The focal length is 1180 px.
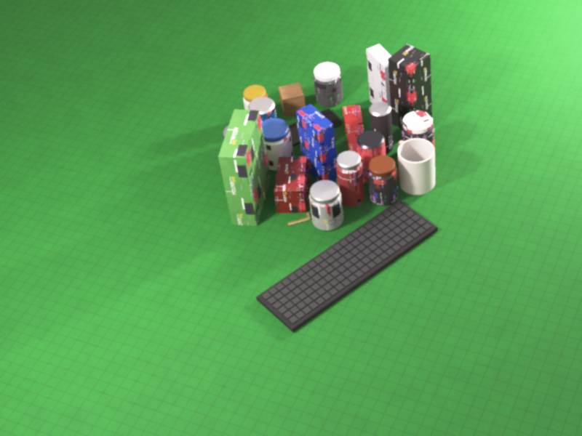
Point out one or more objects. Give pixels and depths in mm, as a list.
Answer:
- box (244,167): 2658 mm

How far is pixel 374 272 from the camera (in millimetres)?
2636

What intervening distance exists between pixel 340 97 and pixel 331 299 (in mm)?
681

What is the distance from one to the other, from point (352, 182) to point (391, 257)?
0.684 ft

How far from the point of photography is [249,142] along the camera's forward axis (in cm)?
267.1

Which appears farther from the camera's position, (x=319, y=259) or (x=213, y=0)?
(x=213, y=0)

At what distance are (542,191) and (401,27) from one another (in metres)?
0.74

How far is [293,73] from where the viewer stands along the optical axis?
318.7cm

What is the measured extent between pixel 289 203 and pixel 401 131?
1.264 ft

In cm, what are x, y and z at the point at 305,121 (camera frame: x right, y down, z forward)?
(3.3, -22.7, 276.9)

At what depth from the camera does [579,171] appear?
9.214 feet

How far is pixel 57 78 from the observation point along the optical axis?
129.27 inches

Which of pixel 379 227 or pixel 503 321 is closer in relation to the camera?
pixel 503 321

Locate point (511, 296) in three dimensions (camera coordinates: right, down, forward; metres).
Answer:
(0.481, 0.170, 2.561)

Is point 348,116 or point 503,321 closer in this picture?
point 503,321

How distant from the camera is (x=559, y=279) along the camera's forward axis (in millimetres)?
2580

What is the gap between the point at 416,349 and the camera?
248.6 centimetres

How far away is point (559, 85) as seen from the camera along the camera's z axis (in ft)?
9.96
